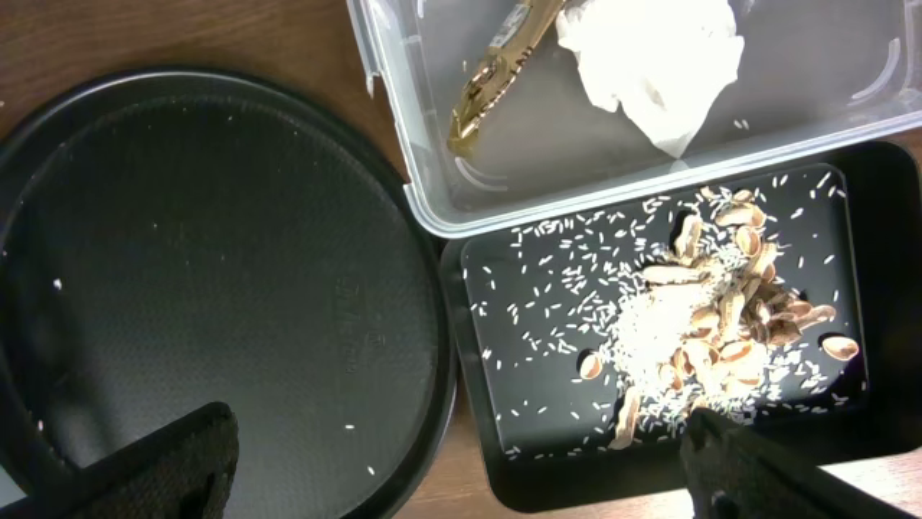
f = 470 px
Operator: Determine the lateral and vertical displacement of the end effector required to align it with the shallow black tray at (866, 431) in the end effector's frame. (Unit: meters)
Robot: 0.265 meters right, then 0.156 meters down
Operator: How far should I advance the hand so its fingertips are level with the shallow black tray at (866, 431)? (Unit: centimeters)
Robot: roughly 15.8 centimeters
